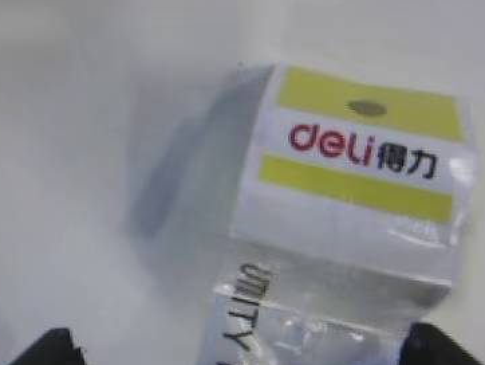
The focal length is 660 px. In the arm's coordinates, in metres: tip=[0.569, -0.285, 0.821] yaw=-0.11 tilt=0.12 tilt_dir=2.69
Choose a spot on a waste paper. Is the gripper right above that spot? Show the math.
Waste paper: pixel (324, 299)
Where the gripper would land: (235, 338)
Gap right in the picture ≈ 0.016 m
Gap up in the picture ≈ 0.009 m
Picture right, in the arm's axes = (cos(yaw), sin(yaw)) = (cos(-0.11), sin(-0.11)) = (0.994, -0.110)
Picture up, in the arm's axes = (-sin(yaw), cos(yaw)) = (0.110, 0.994)
Move = gap right × picture right + gap up × picture up = 0.016 × (0.994, -0.110) + 0.009 × (0.110, 0.994) = (0.017, 0.007) m
New position = tip + move = (0.569, -0.285) + (0.017, 0.007) = (0.586, -0.278) m
Distance to move = √(0.017² + 0.007²) = 0.018 m
Lined up (within 0.02 m)? 0.018 < 0.02, so yes
